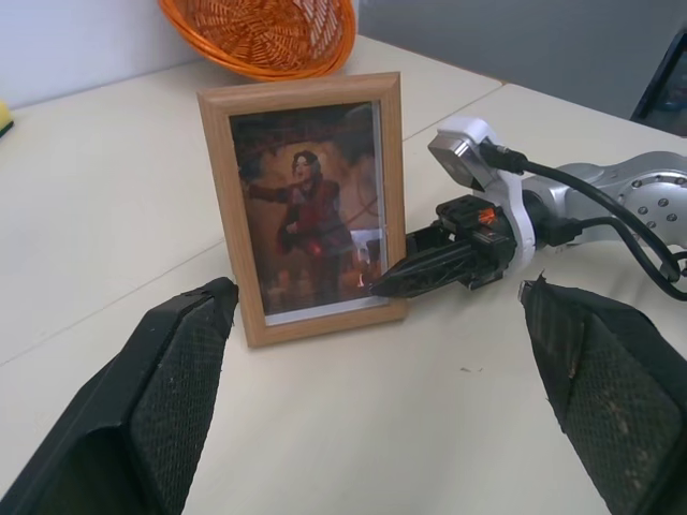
real distance the surface at [393, 244] to the surface at [275, 342] (cm) = 10
the surface at [465, 260] z distance from camera (cm) = 27
farther of the surface at [185, 412] and the surface at [275, 342] = surface at [275, 342]
